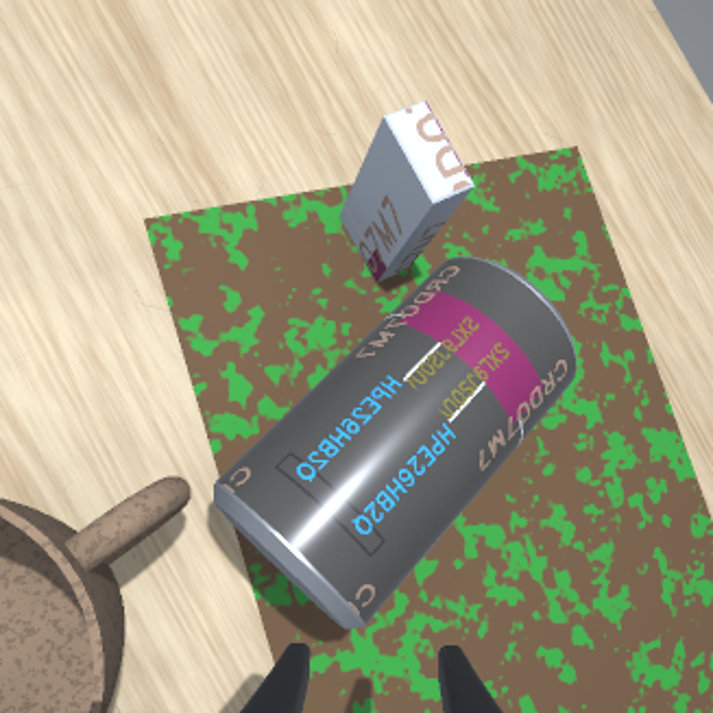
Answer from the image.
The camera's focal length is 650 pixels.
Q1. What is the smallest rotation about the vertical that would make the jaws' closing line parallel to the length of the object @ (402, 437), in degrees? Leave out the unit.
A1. 48

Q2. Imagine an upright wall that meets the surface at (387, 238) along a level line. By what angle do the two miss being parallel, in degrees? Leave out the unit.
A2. 0

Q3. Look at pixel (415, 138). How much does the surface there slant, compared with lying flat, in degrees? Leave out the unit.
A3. 1

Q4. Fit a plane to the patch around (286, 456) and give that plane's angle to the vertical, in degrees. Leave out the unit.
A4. 44

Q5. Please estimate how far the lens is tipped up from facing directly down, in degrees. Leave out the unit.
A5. 19

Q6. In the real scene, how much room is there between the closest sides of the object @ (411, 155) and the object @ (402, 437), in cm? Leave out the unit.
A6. 1.1

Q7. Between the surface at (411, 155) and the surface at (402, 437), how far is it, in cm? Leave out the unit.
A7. 8.8

